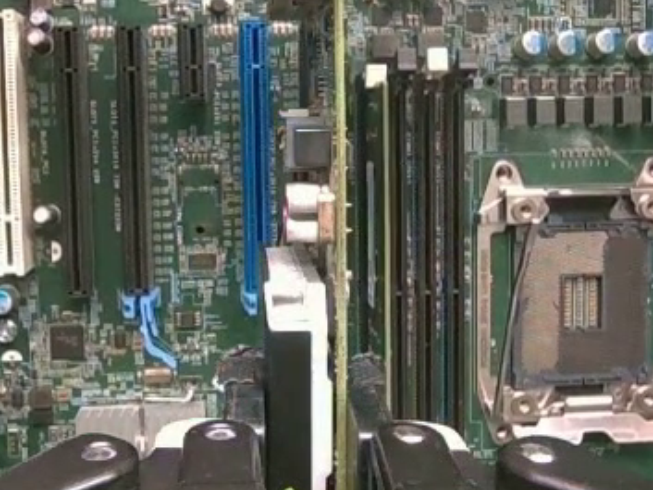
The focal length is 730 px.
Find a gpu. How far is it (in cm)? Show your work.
Location: (296, 420)
Edges: (267, 410), (332, 410)
Apparent span = 332 - 267 = 65 px
Real span ≈ 1.1 cm
Distance from the camera = focal length · real span / apparent span = 730 · 1.1 / 65 = 12.4 cm
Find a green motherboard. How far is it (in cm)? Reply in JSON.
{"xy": [187, 265], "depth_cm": 25.3}
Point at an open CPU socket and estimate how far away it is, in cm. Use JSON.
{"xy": [583, 298], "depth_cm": 26.1}
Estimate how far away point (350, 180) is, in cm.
25.4
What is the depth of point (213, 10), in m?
0.246
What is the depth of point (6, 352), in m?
0.251
